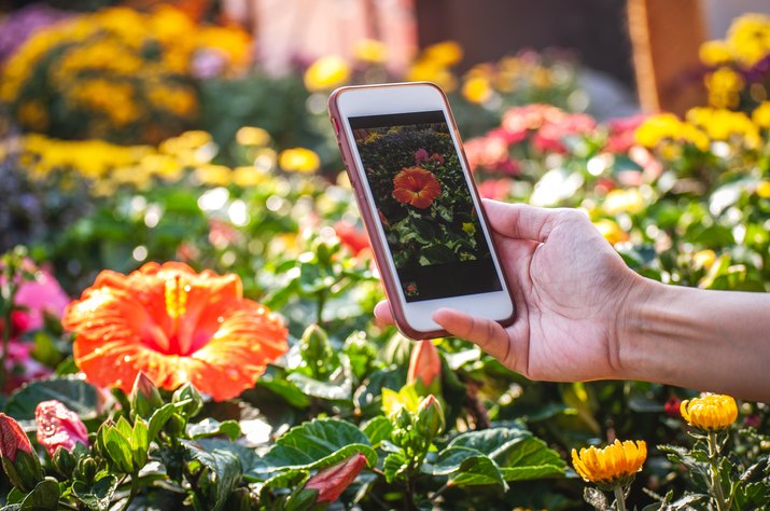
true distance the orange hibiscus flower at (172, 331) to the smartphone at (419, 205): 16.8 cm.
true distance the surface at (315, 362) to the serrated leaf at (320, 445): 9.3 cm.
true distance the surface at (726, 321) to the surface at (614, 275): 7.0 cm.
